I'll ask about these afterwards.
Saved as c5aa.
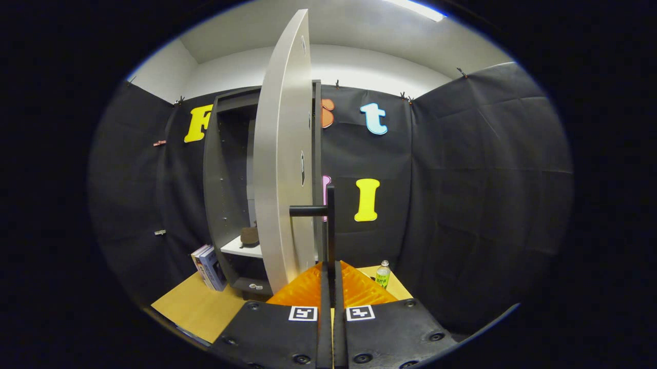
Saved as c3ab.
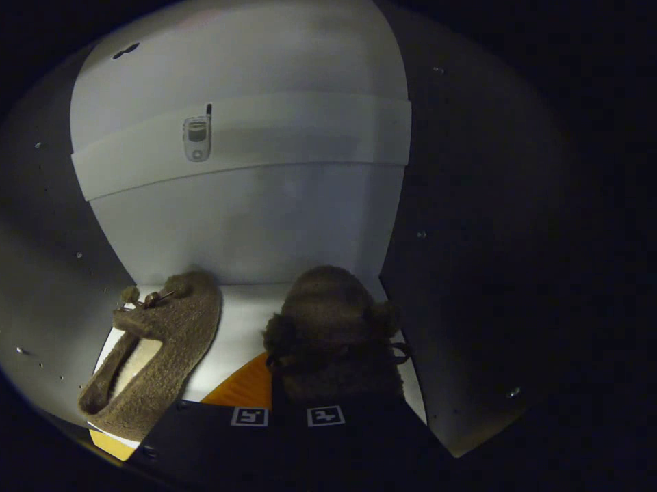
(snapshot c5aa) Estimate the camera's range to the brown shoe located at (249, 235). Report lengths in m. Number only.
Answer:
0.501
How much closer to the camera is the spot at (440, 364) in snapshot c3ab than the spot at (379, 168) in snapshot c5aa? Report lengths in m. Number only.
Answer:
0.872
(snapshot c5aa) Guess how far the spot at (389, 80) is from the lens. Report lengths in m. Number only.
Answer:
0.975
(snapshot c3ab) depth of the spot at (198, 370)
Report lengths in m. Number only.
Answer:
0.147
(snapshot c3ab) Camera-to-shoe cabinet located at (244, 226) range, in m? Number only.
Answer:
0.203
